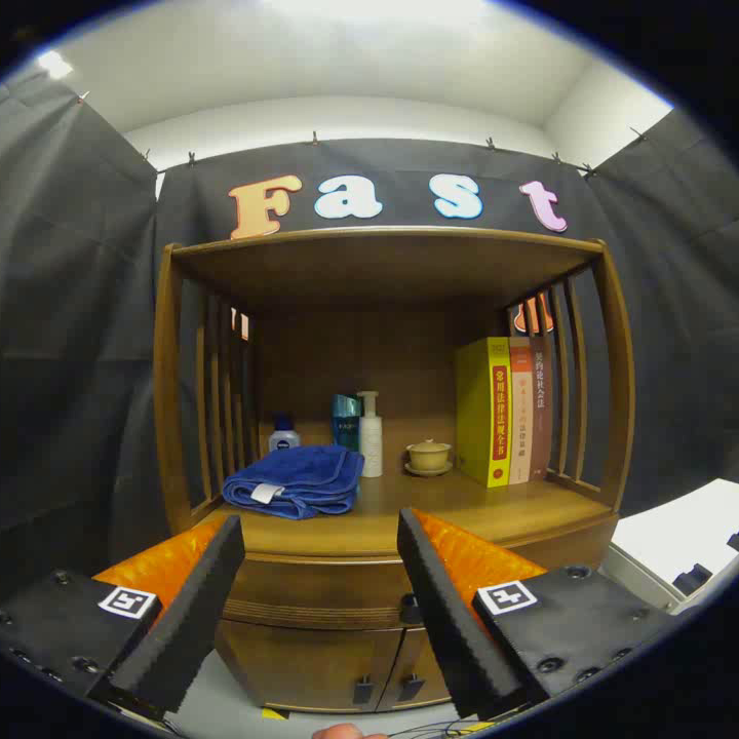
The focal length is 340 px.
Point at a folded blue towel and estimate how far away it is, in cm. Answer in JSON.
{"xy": [296, 480], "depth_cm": 43.9}
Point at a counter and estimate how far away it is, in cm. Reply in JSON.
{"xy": [467, 509], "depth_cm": 40.8}
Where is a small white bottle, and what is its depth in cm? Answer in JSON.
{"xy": [282, 435], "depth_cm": 62.8}
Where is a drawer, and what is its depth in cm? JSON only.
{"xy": [323, 593], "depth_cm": 29.4}
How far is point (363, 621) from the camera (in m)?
0.28
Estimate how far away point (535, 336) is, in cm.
54.0
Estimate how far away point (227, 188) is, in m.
1.04
